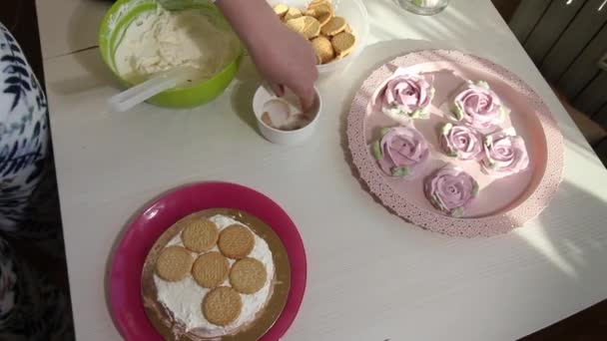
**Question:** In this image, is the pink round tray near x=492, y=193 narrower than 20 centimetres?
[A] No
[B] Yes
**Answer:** A

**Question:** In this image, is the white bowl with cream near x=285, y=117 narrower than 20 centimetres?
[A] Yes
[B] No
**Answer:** A

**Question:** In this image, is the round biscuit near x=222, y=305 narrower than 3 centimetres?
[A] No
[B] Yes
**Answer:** A

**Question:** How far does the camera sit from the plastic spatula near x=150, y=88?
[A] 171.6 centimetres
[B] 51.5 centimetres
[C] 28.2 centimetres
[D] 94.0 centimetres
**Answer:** D

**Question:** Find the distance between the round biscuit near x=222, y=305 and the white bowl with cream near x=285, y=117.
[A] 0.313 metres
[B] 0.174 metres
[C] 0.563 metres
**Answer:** A

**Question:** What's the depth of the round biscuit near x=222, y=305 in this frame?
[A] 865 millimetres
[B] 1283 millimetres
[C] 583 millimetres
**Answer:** A

